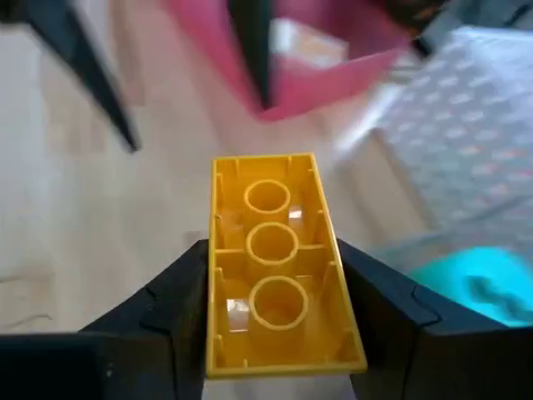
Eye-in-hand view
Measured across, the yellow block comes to 3.2 centimeters.
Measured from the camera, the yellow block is 7.9 centimeters away.
